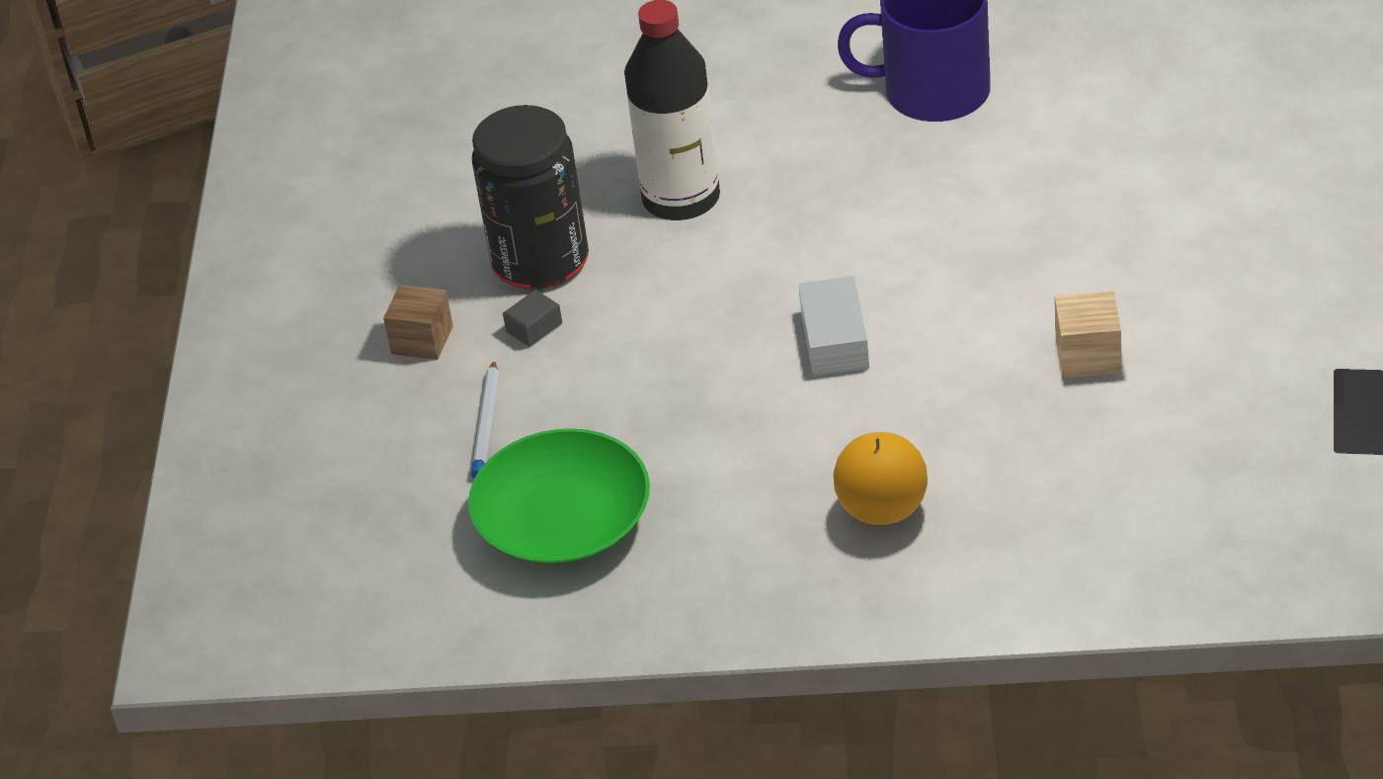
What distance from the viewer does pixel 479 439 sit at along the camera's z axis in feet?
7.739

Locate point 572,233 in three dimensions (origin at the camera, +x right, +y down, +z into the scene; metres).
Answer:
(-0.092, -0.120, 2.459)

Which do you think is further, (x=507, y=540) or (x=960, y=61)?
(x=960, y=61)

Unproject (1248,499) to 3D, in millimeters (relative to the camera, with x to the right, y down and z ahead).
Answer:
(394, 78, 2256)

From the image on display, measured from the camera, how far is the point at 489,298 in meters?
2.483

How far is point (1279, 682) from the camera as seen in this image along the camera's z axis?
3312 millimetres

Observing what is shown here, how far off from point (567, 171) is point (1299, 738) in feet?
3.996

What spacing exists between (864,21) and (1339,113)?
386 mm

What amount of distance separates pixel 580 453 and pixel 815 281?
23.4 cm

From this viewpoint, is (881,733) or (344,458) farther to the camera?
(881,733)

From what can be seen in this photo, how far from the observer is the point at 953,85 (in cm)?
256.0

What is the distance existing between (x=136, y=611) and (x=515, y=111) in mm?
481

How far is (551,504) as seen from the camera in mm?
2311

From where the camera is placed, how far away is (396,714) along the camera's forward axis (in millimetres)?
2220

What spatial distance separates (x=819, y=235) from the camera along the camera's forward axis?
8.198ft

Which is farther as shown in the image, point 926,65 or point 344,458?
point 926,65

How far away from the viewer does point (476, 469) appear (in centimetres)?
233.6

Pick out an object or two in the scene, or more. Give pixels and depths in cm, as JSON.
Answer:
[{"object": "jar", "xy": [529, 197], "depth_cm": 241.2}, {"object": "block", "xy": [532, 317], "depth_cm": 242.9}]
